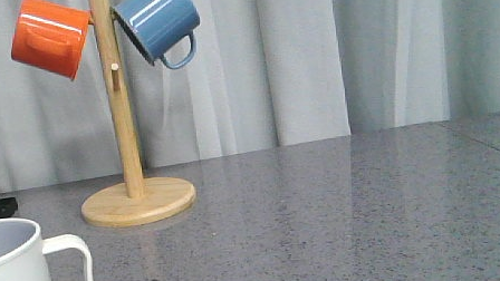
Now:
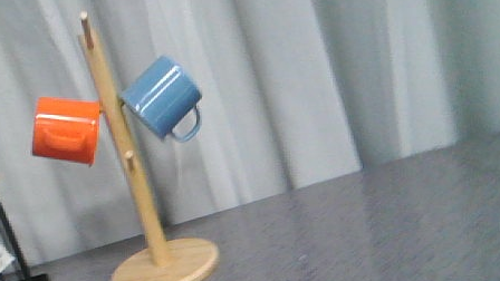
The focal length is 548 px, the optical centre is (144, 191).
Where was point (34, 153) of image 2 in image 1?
[13, 57]
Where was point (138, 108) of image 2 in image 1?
[131, 24]
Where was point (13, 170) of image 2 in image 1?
out of view
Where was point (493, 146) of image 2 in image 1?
[487, 124]
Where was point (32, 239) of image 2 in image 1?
[5, 166]
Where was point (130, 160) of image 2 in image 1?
[115, 73]
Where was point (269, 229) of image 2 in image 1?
[250, 177]
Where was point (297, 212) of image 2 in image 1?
[281, 165]
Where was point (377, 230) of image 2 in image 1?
[361, 184]
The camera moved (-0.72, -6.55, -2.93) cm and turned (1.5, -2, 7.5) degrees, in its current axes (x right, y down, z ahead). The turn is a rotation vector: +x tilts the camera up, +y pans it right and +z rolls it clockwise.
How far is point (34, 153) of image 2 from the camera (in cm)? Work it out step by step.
In image 1: (13, 57)
Lens distortion: small
With the camera's turn undone = (13, 57) rotated by (-1.5, 2, -7.5) degrees = (19, 90)
Parallax in y = 90 - 153 = -63 px
Pixels from centre = 90 - 191 = -101 px
Depth = (focal length × move down - pixels from centre × move ahead) / parallax = (548 × (-6.55) - (-101) × (-2.93)) / (-63) = (-3589.4 - 295.93) / (-63) = -3885.33 / (-63) = 61.7 cm
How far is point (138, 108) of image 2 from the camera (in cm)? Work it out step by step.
In image 1: (131, 24)
Lens distortion: small
With the camera's turn undone = (131, 24) rotated by (-1.5, 2, -7.5) degrees = (130, 42)
Parallax in y = 42 - 108 = -66 px
Pixels from centre = 42 - 191 = -149 px
Depth = (focal length × move down - pixels from centre × move ahead) / parallax = (548 × (-6.55) - (-149) × (-2.93)) / (-66) = (-3589.4 - 436.57) / (-66) = -4025.97 / (-66) = 61.0 cm
